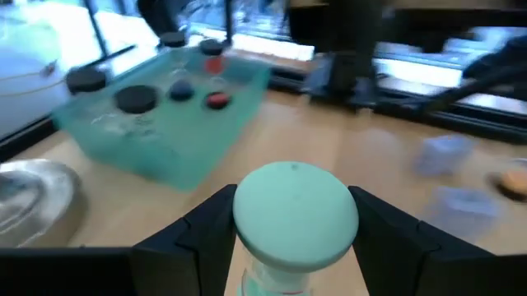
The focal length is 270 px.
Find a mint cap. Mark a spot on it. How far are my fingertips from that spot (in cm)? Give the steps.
Where the fingertips would meet: at (290, 197), depth ≈ 11.0 cm
Mint cap: at (294, 215), depth ≈ 8.9 cm
Forward = object depth − fingertip depth = 8.9 − 11.0 = -2.1 cm
Right of the fingertips ≈ -0.1 cm
Down from the fingertips ≈ 0.3 cm
Distance = √(forward² + right² + down²) = √((-2.1)² + (-0.1)² + 0.3²) = 2.1 cm
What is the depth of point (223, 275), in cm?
8.5
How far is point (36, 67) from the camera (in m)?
2.390
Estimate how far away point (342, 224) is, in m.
0.088
